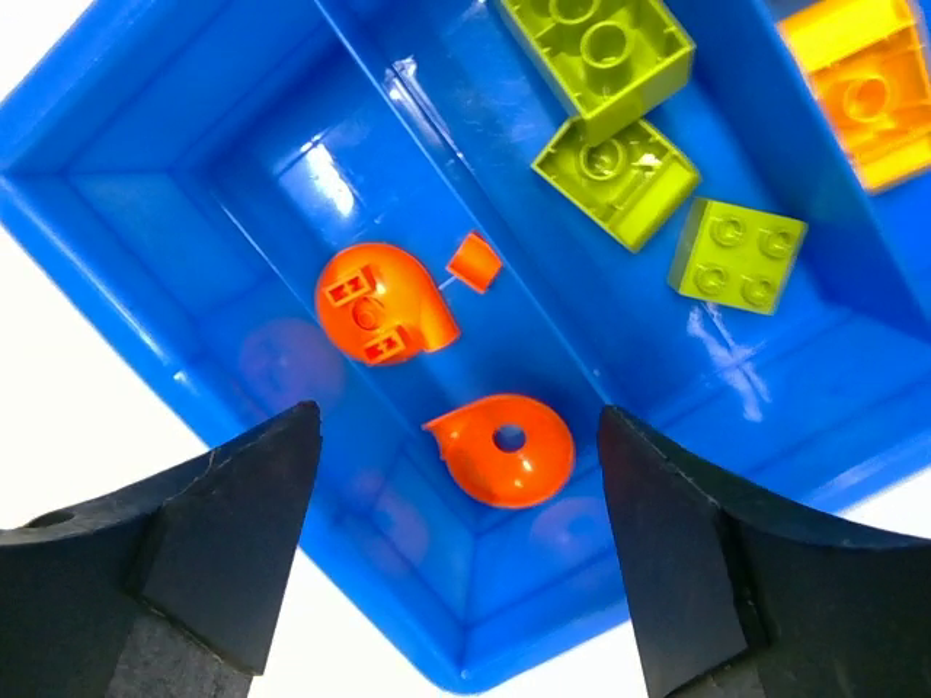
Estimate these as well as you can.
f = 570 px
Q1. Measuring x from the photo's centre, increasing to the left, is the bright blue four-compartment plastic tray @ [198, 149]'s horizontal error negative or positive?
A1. positive

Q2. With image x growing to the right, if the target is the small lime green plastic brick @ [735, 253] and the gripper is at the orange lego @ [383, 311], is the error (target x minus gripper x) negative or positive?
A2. positive

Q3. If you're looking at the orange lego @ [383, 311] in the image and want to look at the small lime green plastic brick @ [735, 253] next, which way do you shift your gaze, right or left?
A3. right

